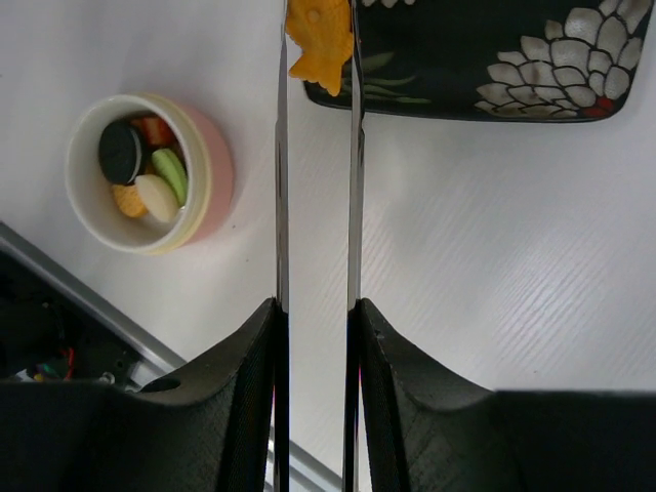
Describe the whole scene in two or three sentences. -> A gripper with two thin metal fingers reaches over a pale table, with an orange fish-shaped item at the fingertips. To the left is a stack of bowls holding small colourful items, and at the top is a black tray decorated with pale flowers. Beyond the table's edge at the lower left is a dark area.
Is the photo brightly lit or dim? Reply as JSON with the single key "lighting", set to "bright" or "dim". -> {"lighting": "dim"}
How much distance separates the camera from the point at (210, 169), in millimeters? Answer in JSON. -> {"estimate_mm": 274}
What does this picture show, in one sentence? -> It shows a gripper's view of a pale table with an orange fish-shaped item at its fingertips, a black floral tray, and stacked bowls of small colourful items.
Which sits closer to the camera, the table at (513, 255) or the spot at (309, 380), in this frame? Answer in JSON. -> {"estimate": "table at (513, 255)"}
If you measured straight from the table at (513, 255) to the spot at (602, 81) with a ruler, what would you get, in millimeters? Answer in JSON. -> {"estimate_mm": 113}
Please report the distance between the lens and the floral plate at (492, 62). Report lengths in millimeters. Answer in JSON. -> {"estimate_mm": 245}
